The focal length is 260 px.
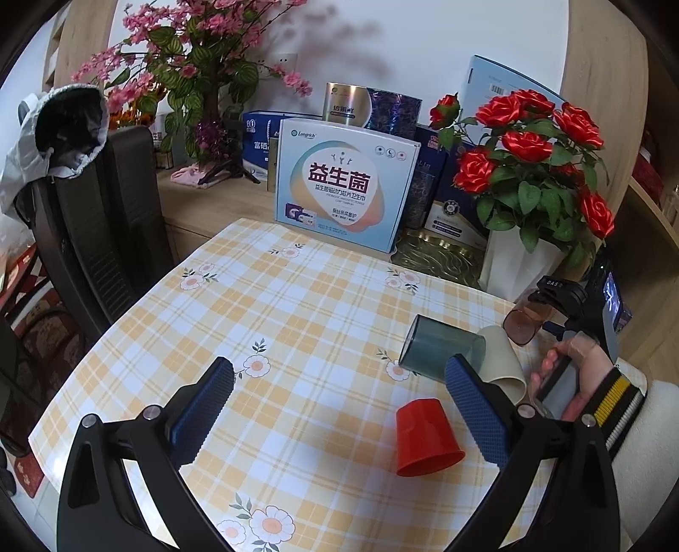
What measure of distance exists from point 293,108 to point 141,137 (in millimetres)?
476

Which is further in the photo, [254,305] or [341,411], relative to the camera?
[254,305]

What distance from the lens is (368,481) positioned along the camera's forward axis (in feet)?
0.648

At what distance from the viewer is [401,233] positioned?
616 millimetres

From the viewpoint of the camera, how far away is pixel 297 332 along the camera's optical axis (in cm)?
32.8

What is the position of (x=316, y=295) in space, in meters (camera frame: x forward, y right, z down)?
(0.385, -0.032, 0.021)

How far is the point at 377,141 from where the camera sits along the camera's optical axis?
42.0cm

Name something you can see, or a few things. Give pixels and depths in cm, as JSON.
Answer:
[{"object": "white vase", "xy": [515, 268], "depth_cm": 39.4}]

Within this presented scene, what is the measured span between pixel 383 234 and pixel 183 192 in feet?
1.993

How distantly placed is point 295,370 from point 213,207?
20.86 inches

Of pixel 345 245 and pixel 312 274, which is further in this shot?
pixel 345 245

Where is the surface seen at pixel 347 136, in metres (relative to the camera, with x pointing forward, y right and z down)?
(0.431, 0.017, -0.270)

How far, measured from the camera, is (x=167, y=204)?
610mm

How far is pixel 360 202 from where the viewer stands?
0.505 m

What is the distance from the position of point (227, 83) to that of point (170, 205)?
1.487ft

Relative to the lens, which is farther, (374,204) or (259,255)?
(374,204)

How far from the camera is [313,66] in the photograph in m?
0.582

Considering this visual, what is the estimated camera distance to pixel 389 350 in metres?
0.328
